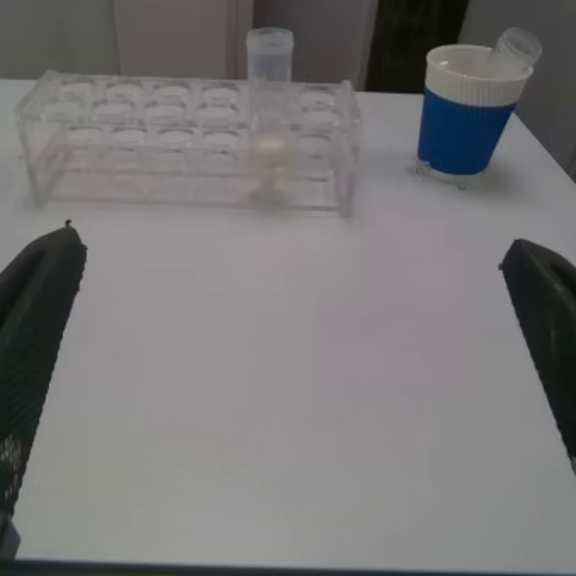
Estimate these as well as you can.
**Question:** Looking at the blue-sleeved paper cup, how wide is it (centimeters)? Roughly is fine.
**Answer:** 7

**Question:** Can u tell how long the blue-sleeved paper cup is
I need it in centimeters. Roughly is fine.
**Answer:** 11

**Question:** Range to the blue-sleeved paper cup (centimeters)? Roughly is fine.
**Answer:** 40

